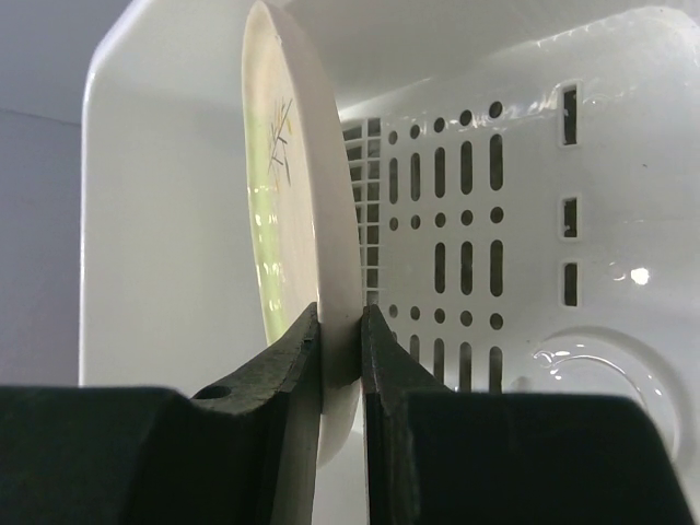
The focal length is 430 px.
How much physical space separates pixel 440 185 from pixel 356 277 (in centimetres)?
15.0

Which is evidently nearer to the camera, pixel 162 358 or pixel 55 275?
pixel 162 358

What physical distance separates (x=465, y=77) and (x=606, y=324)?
15.2 cm

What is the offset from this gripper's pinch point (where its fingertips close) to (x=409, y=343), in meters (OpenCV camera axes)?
(0.038, 0.035, 0.124)

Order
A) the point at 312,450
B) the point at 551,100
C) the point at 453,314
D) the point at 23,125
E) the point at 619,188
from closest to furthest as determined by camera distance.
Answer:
the point at 312,450, the point at 619,188, the point at 551,100, the point at 453,314, the point at 23,125

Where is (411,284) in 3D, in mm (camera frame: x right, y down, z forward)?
(34, 16, 270)

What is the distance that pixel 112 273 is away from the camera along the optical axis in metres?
0.296

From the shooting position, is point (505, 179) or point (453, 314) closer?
point (505, 179)

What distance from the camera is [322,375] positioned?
121 millimetres

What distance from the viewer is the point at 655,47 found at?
17.8 cm

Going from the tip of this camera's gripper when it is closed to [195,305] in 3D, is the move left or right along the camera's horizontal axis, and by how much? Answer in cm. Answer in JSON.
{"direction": "left", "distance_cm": 12.0}

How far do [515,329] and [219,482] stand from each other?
0.200 metres

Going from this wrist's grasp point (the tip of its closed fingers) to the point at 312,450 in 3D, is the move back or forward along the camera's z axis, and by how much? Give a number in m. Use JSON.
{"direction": "back", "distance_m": 0.047}

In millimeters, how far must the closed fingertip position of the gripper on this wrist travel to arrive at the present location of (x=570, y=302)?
119

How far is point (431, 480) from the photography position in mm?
30

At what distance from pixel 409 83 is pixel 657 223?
16.2 cm

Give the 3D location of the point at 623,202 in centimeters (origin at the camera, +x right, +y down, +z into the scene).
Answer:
(11.7, -2.5, 18.7)

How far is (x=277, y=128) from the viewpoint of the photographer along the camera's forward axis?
0.717 feet

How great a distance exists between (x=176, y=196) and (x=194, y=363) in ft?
0.420

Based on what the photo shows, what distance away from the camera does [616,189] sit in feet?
0.620

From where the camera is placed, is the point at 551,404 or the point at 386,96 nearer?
the point at 551,404

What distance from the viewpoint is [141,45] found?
24.1 cm

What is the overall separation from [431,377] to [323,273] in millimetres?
46

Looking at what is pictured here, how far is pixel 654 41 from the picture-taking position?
0.178 m

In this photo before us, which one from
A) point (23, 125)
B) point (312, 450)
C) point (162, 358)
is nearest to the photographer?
point (312, 450)

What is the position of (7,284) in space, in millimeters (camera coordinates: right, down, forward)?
(-507, 36, 613)

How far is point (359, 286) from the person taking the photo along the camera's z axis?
0.123 m
